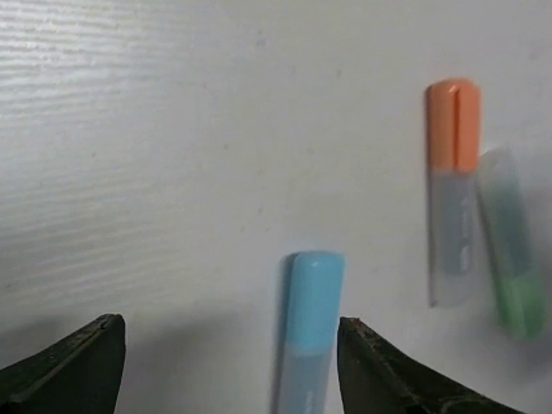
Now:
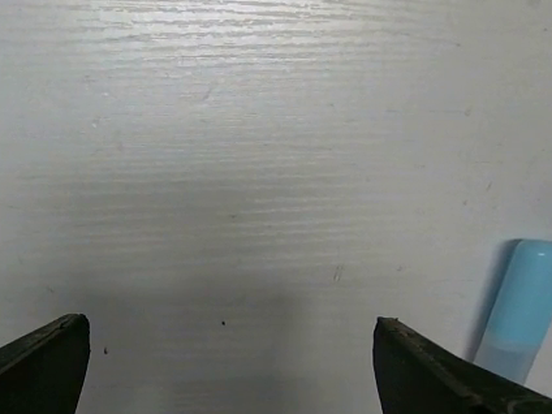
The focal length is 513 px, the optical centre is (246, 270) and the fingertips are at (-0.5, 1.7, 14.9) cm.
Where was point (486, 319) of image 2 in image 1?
[283, 331]
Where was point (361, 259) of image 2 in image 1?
[156, 302]
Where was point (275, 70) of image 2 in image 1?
[24, 126]
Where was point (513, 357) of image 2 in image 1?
[313, 360]
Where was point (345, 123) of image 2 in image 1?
[111, 171]
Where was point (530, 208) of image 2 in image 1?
[298, 225]
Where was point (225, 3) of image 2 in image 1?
out of view
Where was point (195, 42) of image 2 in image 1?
out of view
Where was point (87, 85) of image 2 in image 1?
out of view
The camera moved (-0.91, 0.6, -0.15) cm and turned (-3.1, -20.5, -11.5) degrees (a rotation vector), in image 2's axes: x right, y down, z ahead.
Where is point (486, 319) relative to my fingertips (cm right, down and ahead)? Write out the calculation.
Match in image 1: (283, 331)
Lens distortion: small
With the camera's turn undone = (283, 331) rotated by (3.1, 20.5, 11.5) degrees = (467, 333)
Shift in x = 467 - 486 = -19 px
Pixels from centre = 467 - 246 = 221 px
Depth = (focal length * move right - pixels from centre * move ahead) / shift = (513 * (-0.91) - 221 * (-0.15)) / (-19) = (-466.83 - (-33.15)) / (-19) = -433.68 / (-19) = 22.8 cm
Right of the camera = (x - centre x) * depth / focal length = (486 - 246) * 22.8 / 513 = 10.7 cm
Down from the camera = (y - centre y) * depth / focal length = (319 - 270) * 22.8 / 513 = 2.2 cm
Offset = (right, down, depth) - fingertips = (10.7, 2.2, 22.8) - (-0.5, 1.7, 14.9) = (11.2, 0.5, 7.9) cm
If I closed now, would that point be between the fingertips? no
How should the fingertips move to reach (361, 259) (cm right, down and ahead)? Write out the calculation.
Match in image 1: (156, 302)
Lens distortion: small
With the camera's turn undone = (156, 302) rotated by (3.1, 20.5, 11.5) degrees = (339, 274)
Shift in x = 339 - 361 = -22 px
Pixels from centre = 339 - 246 = 93 px
Depth = (focal length * move right - pixels from centre * move ahead) / shift = (513 * (-0.91) - 93 * (-0.15)) / (-22) = (-466.83 - (-13.95)) / (-22) = -452.88 / (-22) = 20.6 cm
Right of the camera = (x - centre x) * depth / focal length = (361 - 246) * 20.6 / 513 = 4.6 cm
Down from the camera = (y - centre y) * depth / focal length = (259 - 270) * 20.6 / 513 = -0.4 cm
Offset = (right, down, depth) - fingertips = (4.6, -0.4, 20.6) - (-0.5, 1.7, 14.9) = (5.1, -2.1, 5.7) cm
If I closed now, would that point be between the fingertips? no
